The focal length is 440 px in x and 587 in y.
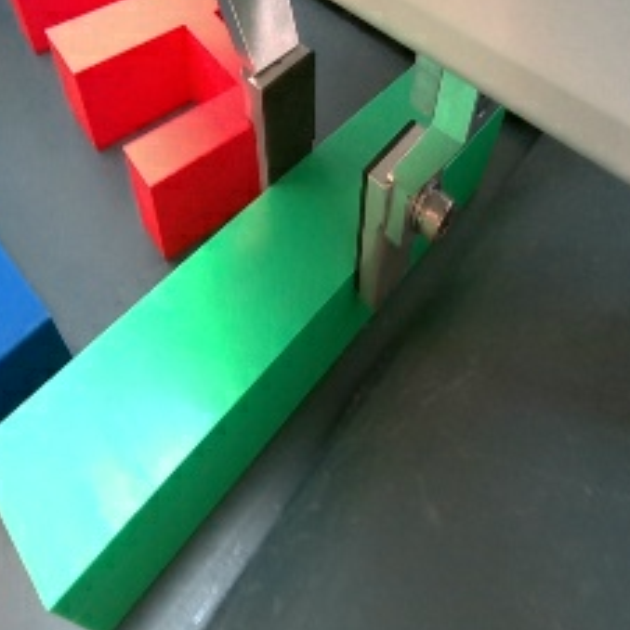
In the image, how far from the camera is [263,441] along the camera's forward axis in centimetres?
14.2

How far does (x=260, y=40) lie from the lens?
0.143m

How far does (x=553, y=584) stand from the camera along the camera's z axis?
7.6 cm

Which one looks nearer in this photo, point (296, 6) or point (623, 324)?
point (623, 324)

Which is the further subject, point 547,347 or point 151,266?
point 151,266

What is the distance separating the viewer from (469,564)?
0.283 ft

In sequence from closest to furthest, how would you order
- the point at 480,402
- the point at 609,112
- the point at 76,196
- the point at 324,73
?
the point at 609,112 < the point at 480,402 < the point at 76,196 < the point at 324,73

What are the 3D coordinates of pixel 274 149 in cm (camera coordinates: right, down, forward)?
(-1.5, -4.5, 15.7)

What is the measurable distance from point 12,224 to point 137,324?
0.314ft

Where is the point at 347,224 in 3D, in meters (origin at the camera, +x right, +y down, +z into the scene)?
(0.011, -0.023, 0.146)

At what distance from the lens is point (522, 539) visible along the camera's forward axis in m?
0.084

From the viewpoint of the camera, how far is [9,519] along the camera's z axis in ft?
0.335

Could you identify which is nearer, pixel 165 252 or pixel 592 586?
pixel 592 586

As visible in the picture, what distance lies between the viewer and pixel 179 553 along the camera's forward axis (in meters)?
0.130

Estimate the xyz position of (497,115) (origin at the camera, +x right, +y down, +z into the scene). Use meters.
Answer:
(0.079, -0.065, 0.189)

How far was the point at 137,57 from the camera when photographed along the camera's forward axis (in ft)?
0.635

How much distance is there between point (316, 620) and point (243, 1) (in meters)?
0.132

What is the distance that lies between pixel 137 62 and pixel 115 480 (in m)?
0.149

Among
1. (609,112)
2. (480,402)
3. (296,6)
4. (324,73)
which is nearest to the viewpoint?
(609,112)

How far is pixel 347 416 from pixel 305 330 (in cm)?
2.9

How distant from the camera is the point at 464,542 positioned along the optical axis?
0.090 m

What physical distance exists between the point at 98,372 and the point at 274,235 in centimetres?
6.1

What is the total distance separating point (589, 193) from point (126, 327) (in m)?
0.161
